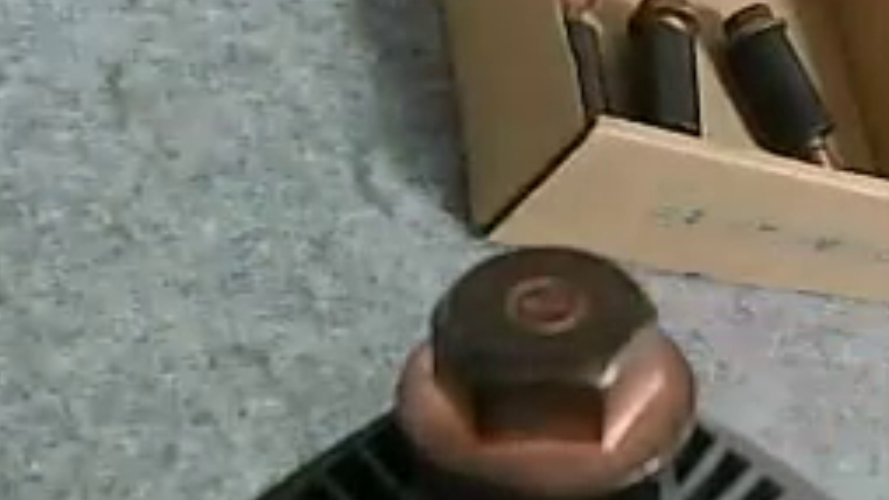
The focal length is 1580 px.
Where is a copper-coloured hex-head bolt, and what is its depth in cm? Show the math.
Position in the image: (544, 386)
Edges: (434, 319), (681, 442)
Size in the image = √((681 − 434)² + (442 − 319)²) = 276 px
Real size ≈ 2.1 cm
Distance from the camera = focal length × real size ÷ size in the image = 1580 × 2.1 ÷ 276 = 12.0 cm
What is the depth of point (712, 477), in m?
0.115
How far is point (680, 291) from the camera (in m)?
0.410
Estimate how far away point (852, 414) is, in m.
0.421
